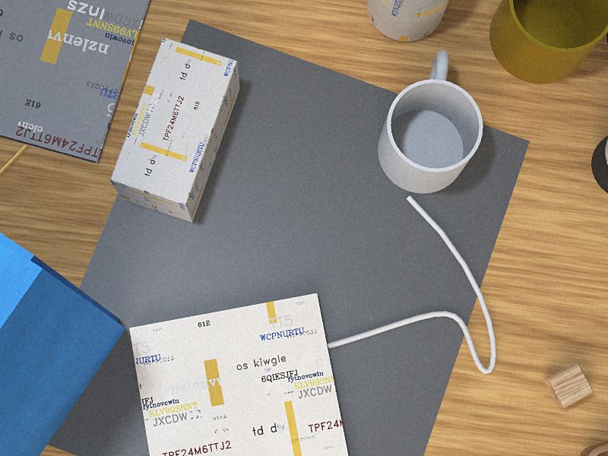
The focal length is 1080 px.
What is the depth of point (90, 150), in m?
0.92
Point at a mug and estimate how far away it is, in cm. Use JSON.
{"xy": [429, 132], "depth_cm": 93.2}
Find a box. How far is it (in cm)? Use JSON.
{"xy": [176, 129], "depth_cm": 85.5}
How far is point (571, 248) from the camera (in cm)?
92.1
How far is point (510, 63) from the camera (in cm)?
93.2
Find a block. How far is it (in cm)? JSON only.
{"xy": [568, 385], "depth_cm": 88.1}
